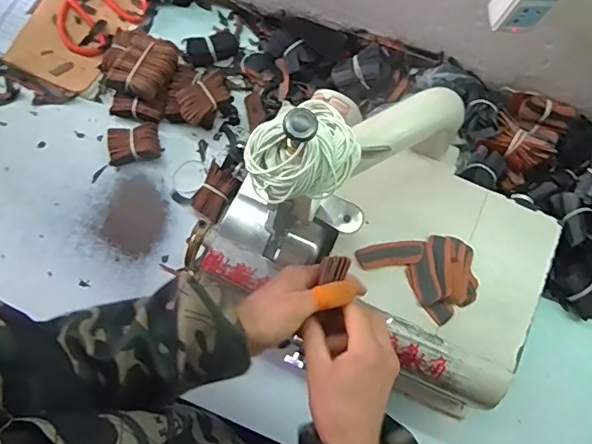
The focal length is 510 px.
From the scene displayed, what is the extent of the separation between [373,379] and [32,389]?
0.25 metres

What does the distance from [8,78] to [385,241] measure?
0.57 meters

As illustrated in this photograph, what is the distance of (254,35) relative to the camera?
29.67 inches

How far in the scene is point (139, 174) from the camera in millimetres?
697

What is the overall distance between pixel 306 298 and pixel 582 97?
0.47m

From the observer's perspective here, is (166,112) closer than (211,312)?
No

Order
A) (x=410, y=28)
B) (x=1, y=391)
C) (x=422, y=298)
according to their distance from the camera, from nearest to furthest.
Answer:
(x=1, y=391)
(x=422, y=298)
(x=410, y=28)

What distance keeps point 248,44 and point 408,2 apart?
0.24 m

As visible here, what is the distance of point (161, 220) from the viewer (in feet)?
2.23

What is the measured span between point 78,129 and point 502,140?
573 mm

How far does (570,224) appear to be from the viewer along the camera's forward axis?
2.017 feet

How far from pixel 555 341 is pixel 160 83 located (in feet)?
2.06

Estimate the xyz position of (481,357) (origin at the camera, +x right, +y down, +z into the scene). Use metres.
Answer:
(0.191, 0.139, 0.513)

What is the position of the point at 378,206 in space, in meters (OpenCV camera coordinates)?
(0.090, -0.017, 0.548)

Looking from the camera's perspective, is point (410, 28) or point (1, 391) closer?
point (1, 391)

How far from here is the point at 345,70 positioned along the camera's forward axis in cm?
68.5

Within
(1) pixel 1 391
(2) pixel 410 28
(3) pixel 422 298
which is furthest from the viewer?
(2) pixel 410 28

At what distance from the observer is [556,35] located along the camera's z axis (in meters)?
0.56

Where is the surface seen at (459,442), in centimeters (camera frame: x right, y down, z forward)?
(20.4, 27.6, 62.2)

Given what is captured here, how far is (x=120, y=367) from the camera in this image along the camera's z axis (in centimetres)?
39.1

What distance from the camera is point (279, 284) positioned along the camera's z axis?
445mm

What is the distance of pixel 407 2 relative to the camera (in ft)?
2.03
